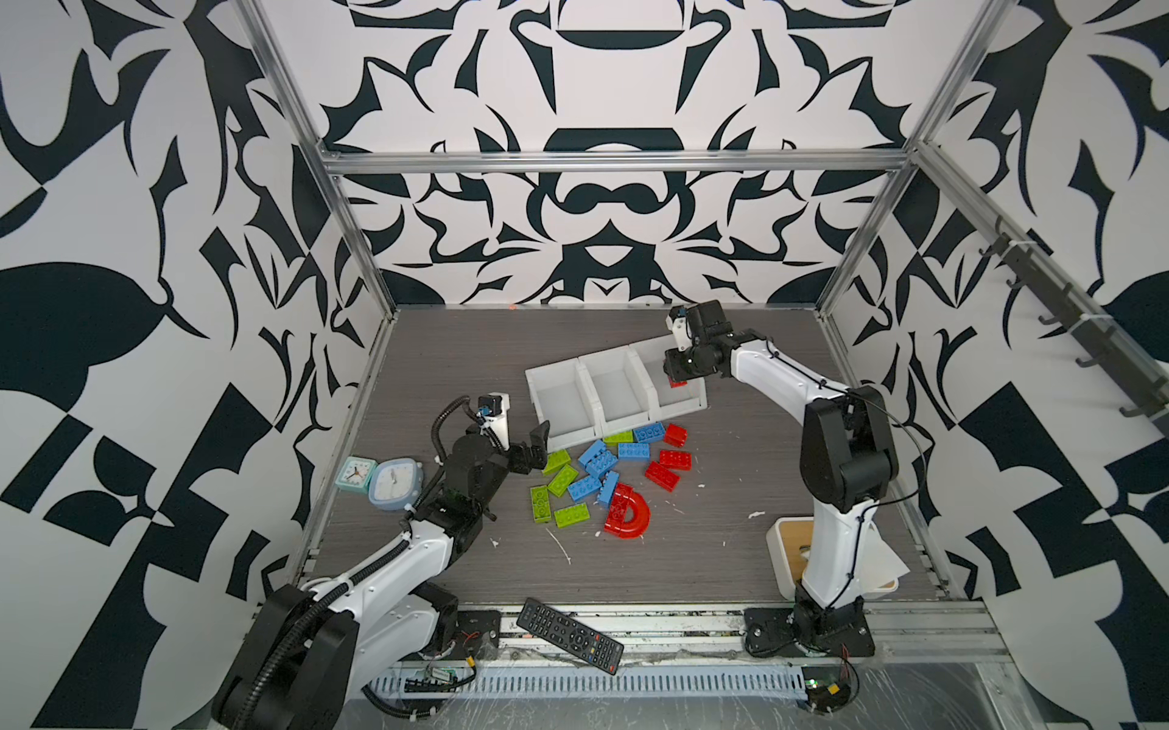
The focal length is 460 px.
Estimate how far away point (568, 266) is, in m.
1.180
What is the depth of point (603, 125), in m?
0.918
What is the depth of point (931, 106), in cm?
87.4
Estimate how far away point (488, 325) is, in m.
1.245
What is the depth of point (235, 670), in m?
0.417
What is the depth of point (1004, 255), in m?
0.711
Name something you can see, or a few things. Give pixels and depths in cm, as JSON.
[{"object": "blue lego brick slim", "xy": [610, 479], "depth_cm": 90.4}, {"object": "blue lego brick", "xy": [580, 489], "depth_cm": 89.8}, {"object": "red arch lego piece", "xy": [628, 515], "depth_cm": 88.0}, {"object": "blue lego brick large", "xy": [598, 459], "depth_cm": 93.1}, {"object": "blue rimmed round clock", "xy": [394, 483], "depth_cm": 89.2}, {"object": "green lego brick", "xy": [567, 474], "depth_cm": 93.9}]
